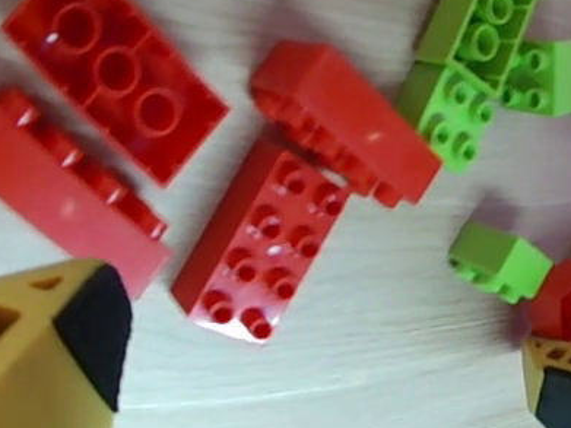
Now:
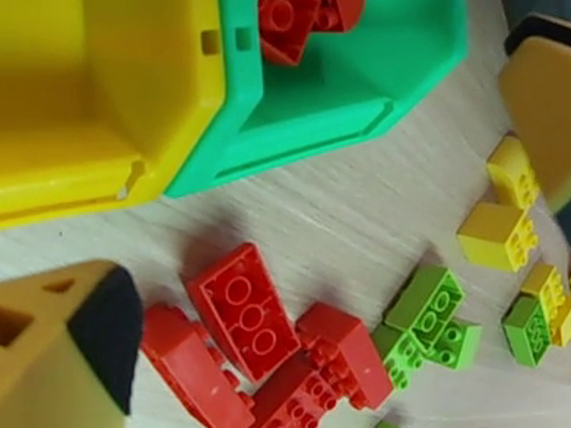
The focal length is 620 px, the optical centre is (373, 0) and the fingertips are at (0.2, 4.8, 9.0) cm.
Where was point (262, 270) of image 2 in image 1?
out of view
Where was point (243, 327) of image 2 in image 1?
[107, 92]
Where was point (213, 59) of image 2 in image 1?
out of view
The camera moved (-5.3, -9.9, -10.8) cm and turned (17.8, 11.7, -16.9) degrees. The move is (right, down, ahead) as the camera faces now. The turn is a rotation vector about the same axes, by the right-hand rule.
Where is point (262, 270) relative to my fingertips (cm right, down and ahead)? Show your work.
Same point in image 1: out of view, so can't triangulate
Estimated depth: about 24.0 cm
Right of the camera: about -4.7 cm
Down from the camera: about 11.5 cm
Offset = (right, down, depth) - fingertips = (-4.7, 11.5, 24.0) - (0.2, 4.8, 9.0) = (-4.9, 6.7, 15.0) cm
Between the fingers? no
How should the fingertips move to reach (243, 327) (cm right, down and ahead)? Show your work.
Same point in image 1: (107, 92)
Lens distortion: small
With the camera's turn undone = (107, 92) rotated by (-17.8, -11.7, 16.9) degrees = (-143, 204)
Parallax in x = -143 - 243 = -386 px
Pixels from centre = -143 - 373 = -516 px
Depth = (focal length * move right - pixels from centre * move ahead) / parallax = (620 * (-5.3) - (-516) * (-10.8)) / (-386) = (-3286 - 5572.8) / (-386) = -8858.8 / (-386) = 23.0 cm
Right of the camera: about -5.5 cm
Down from the camera: about 13.9 cm
Offset = (right, down, depth) - fingertips = (-5.5, 13.9, 23.0) - (0.2, 4.8, 9.0) = (-5.7, 9.1, 14.0) cm
Between the fingers? no
